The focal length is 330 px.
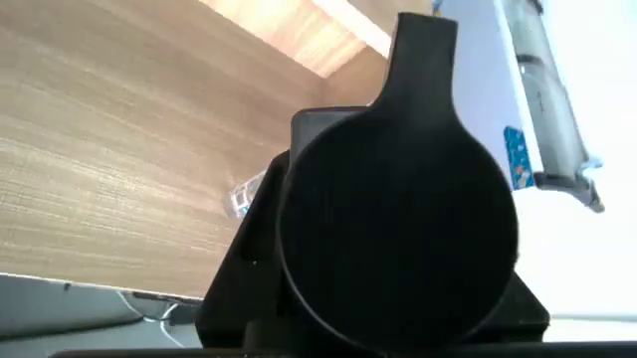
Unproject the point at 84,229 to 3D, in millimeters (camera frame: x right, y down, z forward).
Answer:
(-276, 57, 385)

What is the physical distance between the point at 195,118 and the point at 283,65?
0.235 metres

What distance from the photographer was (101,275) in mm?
385

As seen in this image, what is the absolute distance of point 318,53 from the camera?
0.680m

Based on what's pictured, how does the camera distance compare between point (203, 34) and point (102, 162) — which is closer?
point (102, 162)

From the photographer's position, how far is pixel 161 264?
0.428 meters

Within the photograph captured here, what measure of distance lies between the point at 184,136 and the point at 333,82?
0.368m

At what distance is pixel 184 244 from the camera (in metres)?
0.453

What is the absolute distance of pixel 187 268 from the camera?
17.57 inches

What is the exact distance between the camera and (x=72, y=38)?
0.425 metres

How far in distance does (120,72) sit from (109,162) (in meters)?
0.134

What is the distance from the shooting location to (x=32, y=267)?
0.350 m

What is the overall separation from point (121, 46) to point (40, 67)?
104 mm

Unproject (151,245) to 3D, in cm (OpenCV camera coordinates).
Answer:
(-21.6, 8.4, 42.7)

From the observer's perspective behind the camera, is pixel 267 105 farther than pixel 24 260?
Yes

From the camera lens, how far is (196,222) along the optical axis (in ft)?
1.541

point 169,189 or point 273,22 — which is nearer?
point 169,189
